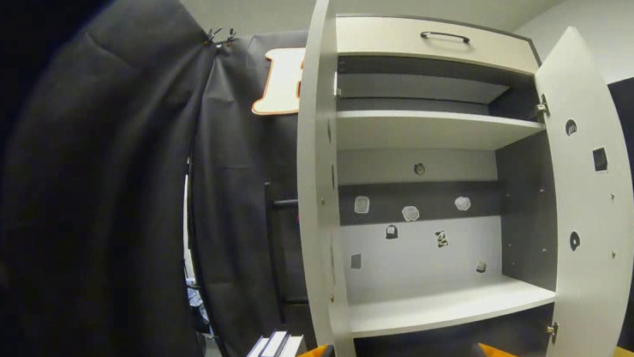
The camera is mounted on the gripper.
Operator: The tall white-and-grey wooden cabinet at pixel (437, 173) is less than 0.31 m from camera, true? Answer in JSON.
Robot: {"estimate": false}
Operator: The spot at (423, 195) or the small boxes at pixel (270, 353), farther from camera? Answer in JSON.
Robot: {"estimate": "spot at (423, 195)"}
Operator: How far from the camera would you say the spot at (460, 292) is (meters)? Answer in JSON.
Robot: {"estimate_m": 0.534}
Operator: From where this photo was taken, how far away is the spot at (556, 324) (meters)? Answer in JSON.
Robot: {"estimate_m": 0.325}
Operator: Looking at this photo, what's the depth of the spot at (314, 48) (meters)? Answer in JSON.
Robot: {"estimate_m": 0.239}
